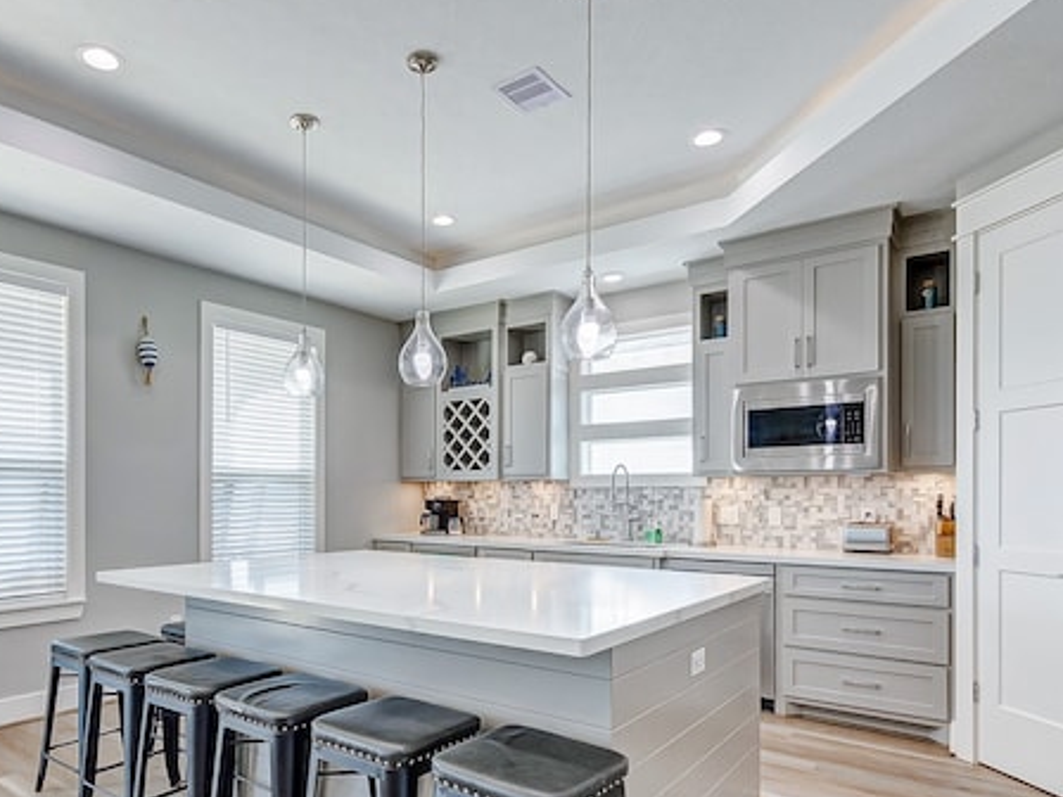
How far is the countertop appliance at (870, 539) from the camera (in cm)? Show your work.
Edge pixels: (842, 536), (892, 538)
Real size ≈ 27.8 cm
Size in the image = √((892 - 842)² + (538 - 536)²) = 50 px
Focal length ≈ 740 px
Depth = focal length · real size / size in the image = 740 · 27.8 / 50 = 411.4 cm
